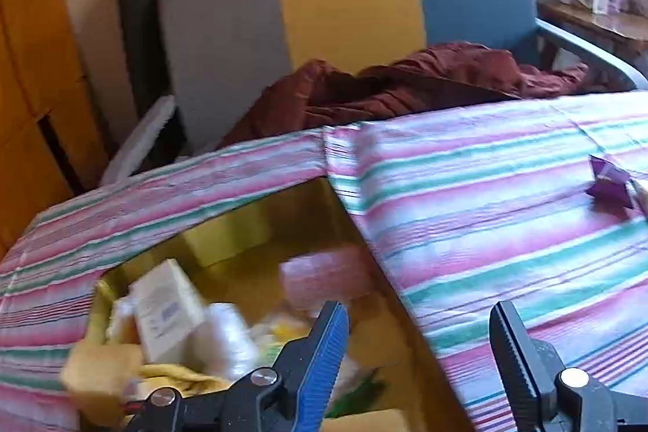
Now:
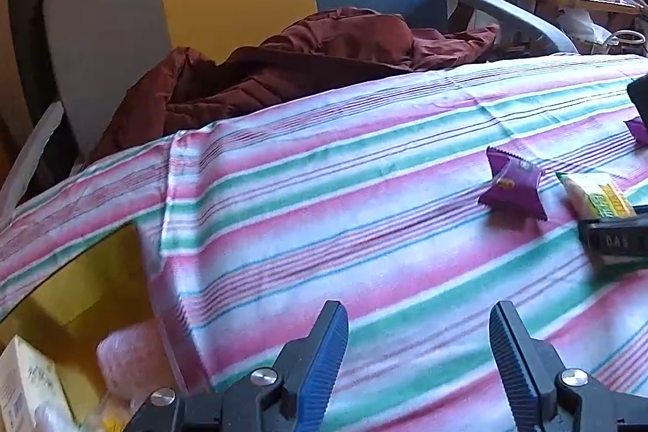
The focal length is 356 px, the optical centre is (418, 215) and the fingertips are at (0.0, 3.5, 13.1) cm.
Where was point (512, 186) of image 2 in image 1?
[610, 183]
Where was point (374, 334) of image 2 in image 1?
[518, 271]
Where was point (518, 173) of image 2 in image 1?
[614, 174]
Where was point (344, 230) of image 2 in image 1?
[489, 203]
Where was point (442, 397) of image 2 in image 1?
[566, 314]
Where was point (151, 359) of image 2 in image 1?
[342, 275]
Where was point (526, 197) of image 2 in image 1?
[620, 192]
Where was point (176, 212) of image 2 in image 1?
[340, 184]
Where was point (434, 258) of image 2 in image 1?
[557, 227]
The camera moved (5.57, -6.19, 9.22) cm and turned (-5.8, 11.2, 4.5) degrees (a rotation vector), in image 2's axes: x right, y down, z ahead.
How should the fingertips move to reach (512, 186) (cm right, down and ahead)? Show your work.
Match in image 1: (610, 183)
Lens distortion: too large to triangulate
Estimated depth ≈ 27.2 cm
Right of the camera ≈ 7.4 cm
Down from the camera ≈ -2.2 cm
From the fingertips = (right, down, depth) − fingertips = (7.4, -2.2, 27.2) − (0.0, 3.5, 13.1) = (7.4, -5.7, 14.1) cm
If I closed now, would that point be between the fingertips? no
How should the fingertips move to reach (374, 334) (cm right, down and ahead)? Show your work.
Match in image 1: (518, 271)
Lens distortion: small
With the camera's turn undone = (518, 271) rotated by (5.8, -11.2, -4.5) degrees = (448, 228)
Shift in y = 228 − 334 = -106 px
Pixels from centre = 228 − 215 = 13 px
Depth = (focal length × move down − pixels from centre × move ahead) ÷ shift = (356 × (-6.19) − 13 × 9.22) ÷ (-106) = (-2203.64 − 119.86) ÷ (-106) = -2323.5 ÷ (-106) = 21.9 cm
Right of the camera ≈ -2.8 cm
Down from the camera ≈ 7.7 cm
From the fingertips = (right, down, depth) − fingertips = (-2.8, 7.7, 21.9) − (0.0, 3.5, 13.1) = (-2.8, 4.2, 8.8) cm
If I closed now, would that point be between the fingertips? no
